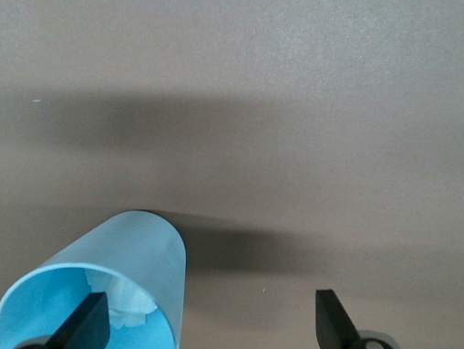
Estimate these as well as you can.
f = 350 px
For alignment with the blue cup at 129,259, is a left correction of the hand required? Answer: Yes
